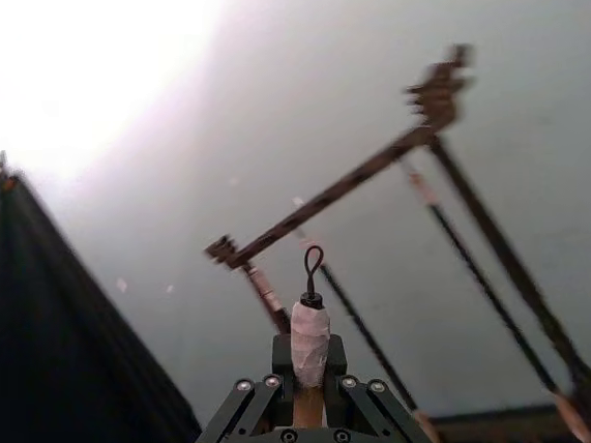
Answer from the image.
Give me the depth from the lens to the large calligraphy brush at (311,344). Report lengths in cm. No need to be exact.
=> 14 cm
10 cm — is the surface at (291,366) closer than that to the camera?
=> no
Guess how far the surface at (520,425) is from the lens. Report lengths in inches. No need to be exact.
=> 13 in
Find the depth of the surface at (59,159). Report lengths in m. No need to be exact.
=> 0.92 m
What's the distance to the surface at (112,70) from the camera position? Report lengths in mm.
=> 694 mm
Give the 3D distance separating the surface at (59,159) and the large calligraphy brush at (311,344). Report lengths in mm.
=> 975 mm
